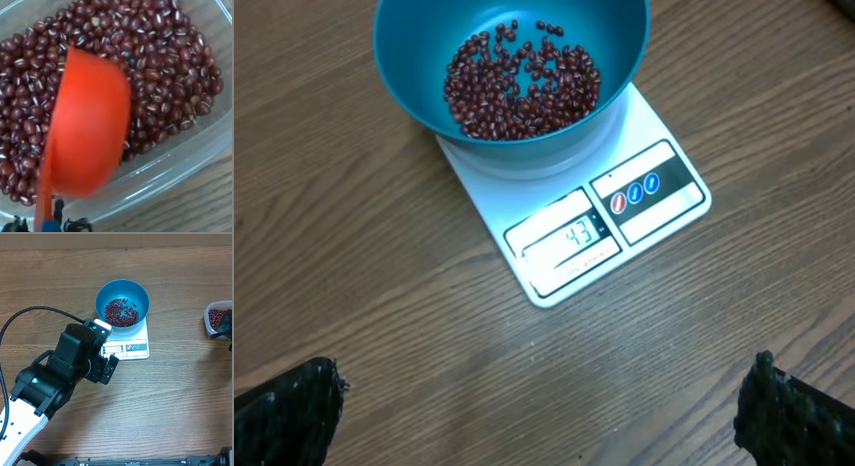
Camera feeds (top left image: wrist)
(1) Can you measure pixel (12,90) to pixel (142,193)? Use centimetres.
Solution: About 8.4 cm.
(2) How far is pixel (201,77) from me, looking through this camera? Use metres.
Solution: About 0.186 m.
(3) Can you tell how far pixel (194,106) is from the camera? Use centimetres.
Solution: About 18.4 cm.
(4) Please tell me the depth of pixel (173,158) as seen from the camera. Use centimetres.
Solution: About 15.4 cm.
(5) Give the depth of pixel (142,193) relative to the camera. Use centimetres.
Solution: About 15.0 cm.
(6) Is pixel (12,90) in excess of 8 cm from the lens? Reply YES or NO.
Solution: YES.
